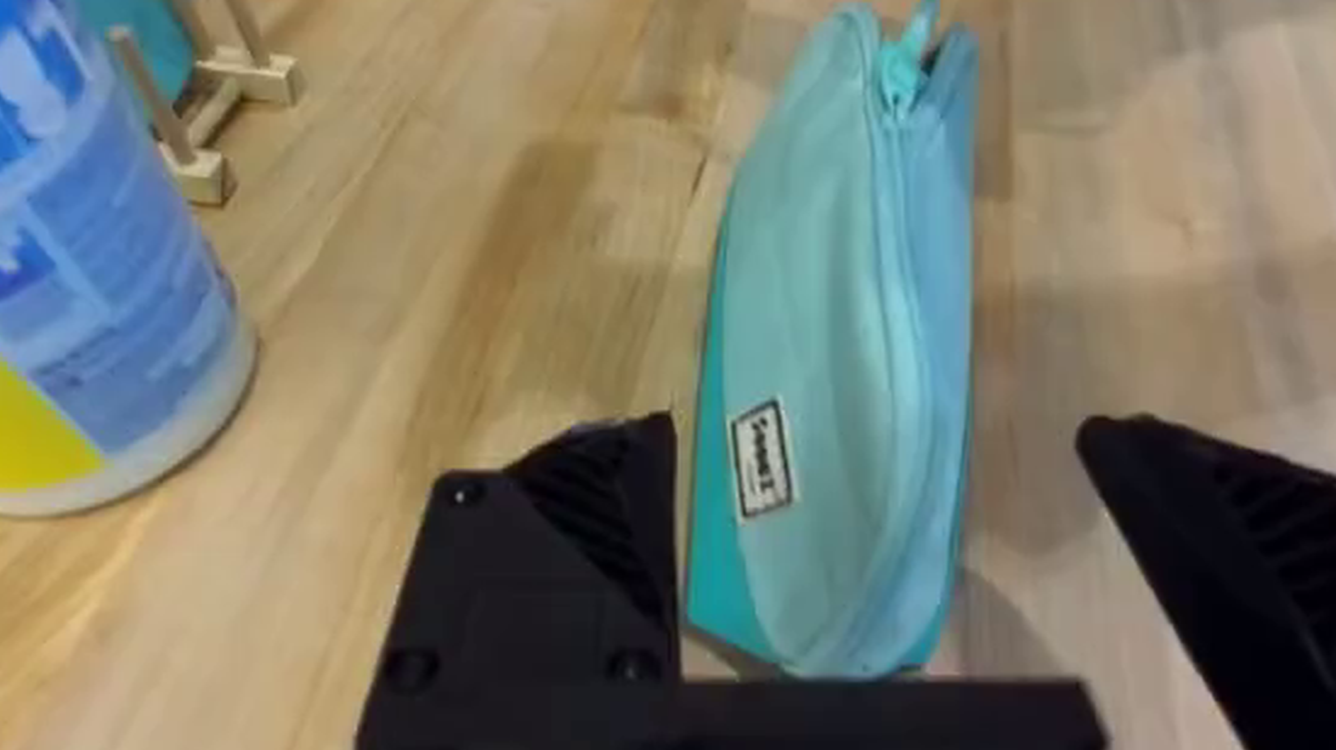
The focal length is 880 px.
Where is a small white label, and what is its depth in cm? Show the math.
Pixel: (761, 435)
Endpoints: (757, 408), (768, 509)
Span in the image = √((768 - 757)² + (509 - 408)²) = 102 px
Physical span ≈ 3.0 cm
Distance from the camera = focal length × physical span / span in the image = 880 × 3.0 / 102 = 25.9 cm
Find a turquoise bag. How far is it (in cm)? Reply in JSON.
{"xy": [841, 297], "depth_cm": 23.9}
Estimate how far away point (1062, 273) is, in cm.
36.2
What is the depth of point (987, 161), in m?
0.400
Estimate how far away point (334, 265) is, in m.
0.346
